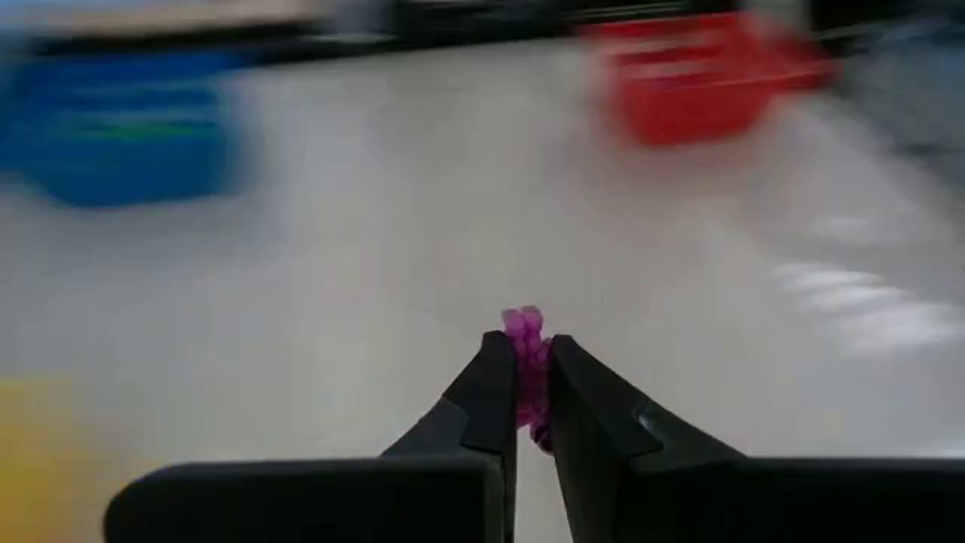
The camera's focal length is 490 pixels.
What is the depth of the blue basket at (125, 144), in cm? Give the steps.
Physical size: about 13.2 cm
Edge pixels: (24, 133), (224, 127)
Size in pixels = sqrt((224 - 24)^2 + (133 - 127)^2) = 200 px
Depth = focal length * physical size / size in pixels = 490 * 13.2 / 200 = 32.3 cm
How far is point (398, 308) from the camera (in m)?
0.307
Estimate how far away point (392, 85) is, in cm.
47.5
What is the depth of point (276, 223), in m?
0.356
